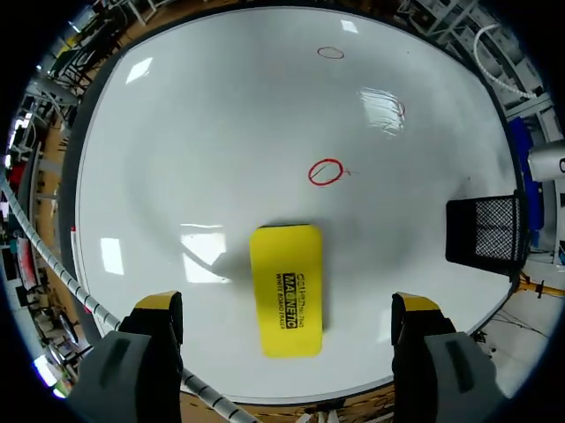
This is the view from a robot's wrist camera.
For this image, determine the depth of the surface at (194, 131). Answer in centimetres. 14.7 centimetres, roughly.
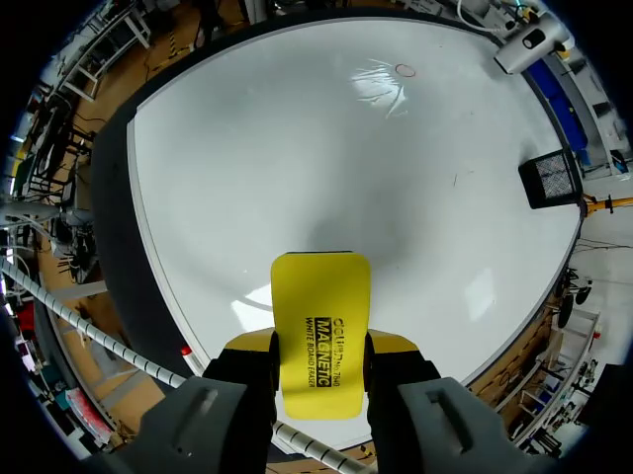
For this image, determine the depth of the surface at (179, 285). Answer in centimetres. 17.6 centimetres, roughly.
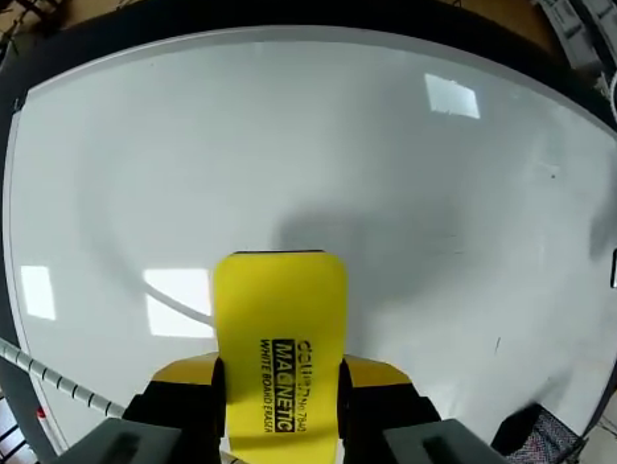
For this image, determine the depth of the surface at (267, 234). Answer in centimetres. 16.5 centimetres, roughly.
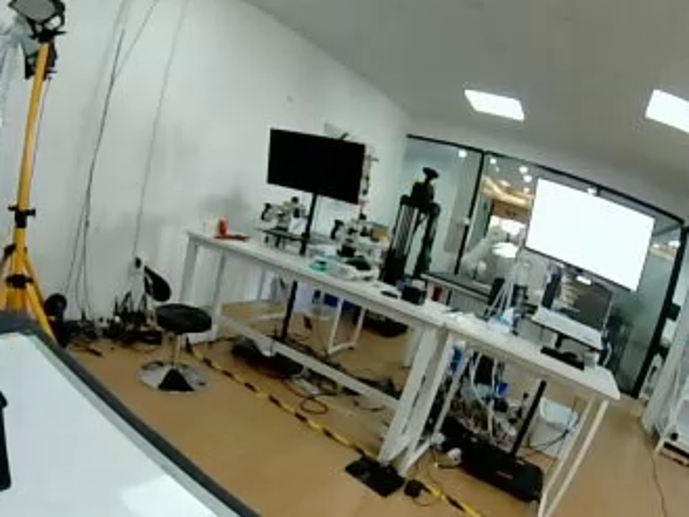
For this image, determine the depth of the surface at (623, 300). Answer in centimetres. 516.4 centimetres, roughly.
